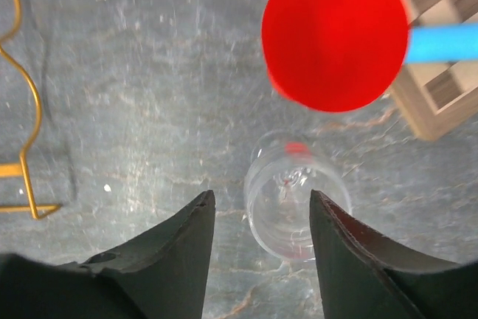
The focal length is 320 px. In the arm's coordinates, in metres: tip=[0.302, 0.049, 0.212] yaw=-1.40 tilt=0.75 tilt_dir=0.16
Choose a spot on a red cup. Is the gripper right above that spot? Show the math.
Red cup: at (334, 23)
Going straight down, the gripper lands at: (261, 149)
Gap right in the image ~ 0.041 m
Gap up in the image ~ 0.089 m
Image right, in the arm's axes = (cos(yaw), sin(yaw)) = (cos(-1.40), sin(-1.40)) = (0.170, -0.985)
Image up, in the arm's axes = (-sin(yaw), cos(yaw)) = (0.985, 0.170)
Move = gap right * image right + gap up * image up = 0.041 * (0.170, -0.985) + 0.089 * (0.985, 0.170) = (0.095, -0.025) m
New position = tip + move = (0.302, 0.049) + (0.095, -0.025) = (0.397, 0.024) m
Length of the move = sqrt(0.095**2 + (-0.025)**2) = 0.098 m
Lined up (within 0.02 m)? 0.098 >= 0.02, so no
